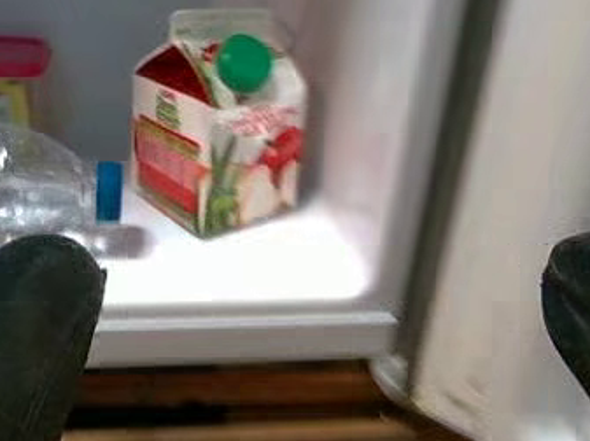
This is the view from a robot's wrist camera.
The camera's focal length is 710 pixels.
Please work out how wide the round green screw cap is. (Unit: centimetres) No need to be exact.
about 3cm

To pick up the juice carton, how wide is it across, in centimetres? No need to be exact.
about 9cm

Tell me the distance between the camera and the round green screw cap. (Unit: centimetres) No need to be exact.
about 35cm

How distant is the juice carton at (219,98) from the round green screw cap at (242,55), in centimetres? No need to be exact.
about 3cm

